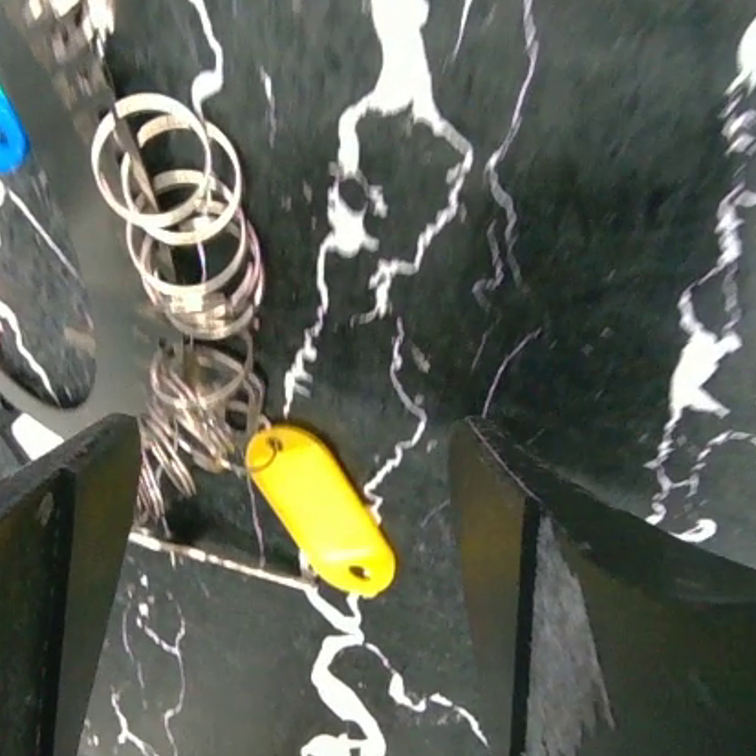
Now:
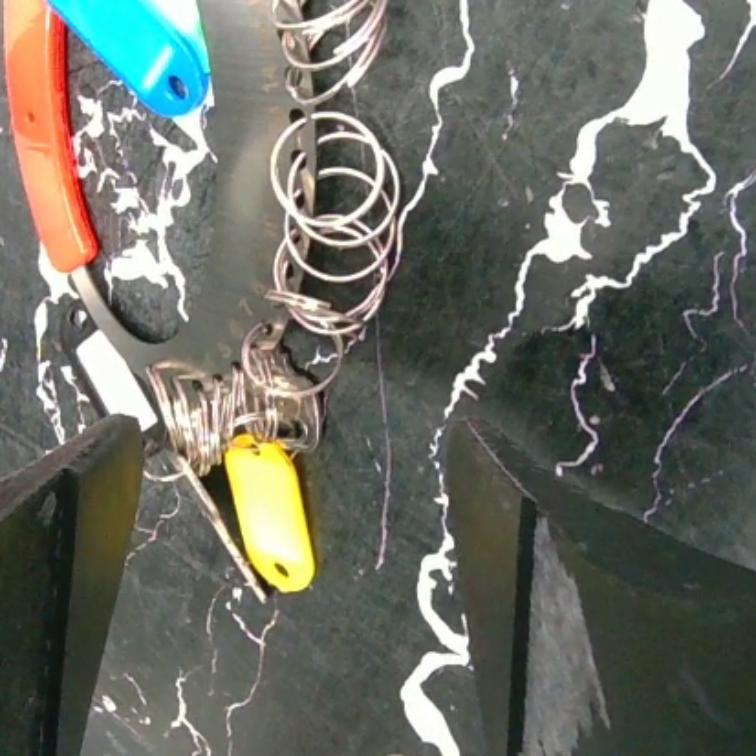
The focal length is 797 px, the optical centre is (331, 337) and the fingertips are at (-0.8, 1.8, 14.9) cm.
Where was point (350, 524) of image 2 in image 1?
[227, 530]
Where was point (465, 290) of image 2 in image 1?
[272, 293]
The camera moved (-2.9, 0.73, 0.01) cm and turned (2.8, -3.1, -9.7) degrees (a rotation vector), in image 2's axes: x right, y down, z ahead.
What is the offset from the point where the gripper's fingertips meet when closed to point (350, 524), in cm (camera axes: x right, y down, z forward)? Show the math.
In image 1: (227, 530)
Lens distortion: small
With the camera's turn undone = (227, 530) rotated by (-2.8, 3.1, 9.7) degrees = (235, 553)
Shift in x = 235 − 350 = -115 px
Pixels from centre = 235 − 331 = -96 px
Depth = (focal length × move right − pixels from centre × move ahead) ÷ shift = (797 × (-2.9) − (-96) × 0.01) ÷ (-115) = (-2311.3 − (-0.96)) ÷ (-115) = -2310.34 ÷ (-115) = 20.1 cm
Right of the camera = (x − centre x) × depth ÷ focal length = (350 − 331) × 20.1 ÷ 797 = 0.5 cm
Down from the camera = (y − centre y) × depth ÷ focal length = (524 − 337) × 20.1 ÷ 797 = 4.7 cm
From the fingertips = (right, down, depth) − fingertips = (0.5, 4.7, 20.1) − (-0.8, 1.8, 14.9) = (1.3, 2.9, 5.2) cm
Between the fingers? no
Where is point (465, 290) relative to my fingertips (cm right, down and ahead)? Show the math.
In image 1: (272, 293)
Lens distortion: small
With the camera's turn undone = (272, 293) rotated by (-2.8, 3.1, 9.7) degrees = (320, 326)
Shift in x = 320 − 465 = -145 px
Pixels from centre = 320 − 331 = -11 px
Depth = (focal length × move right − pixels from centre × move ahead) ÷ shift = (797 × (-2.9) − (-11) × 0.01) ÷ (-145) = (-2311.3 − (-0.11)) ÷ (-145) = -2311.19 ÷ (-145) = 15.9 cm
Right of the camera = (x − centre x) × depth ÷ focal length = (465 − 331) × 15.9 ÷ 797 = 2.7 cm
Down from the camera = (y − centre y) × depth ÷ focal length = (290 − 337) × 15.9 ÷ 797 = -0.9 cm
From the fingertips = (right, down, depth) − fingertips = (2.7, -0.9, 15.9) − (-0.8, 1.8, 14.9) = (3.5, -2.7, 1.0) cm
Between the fingers? no
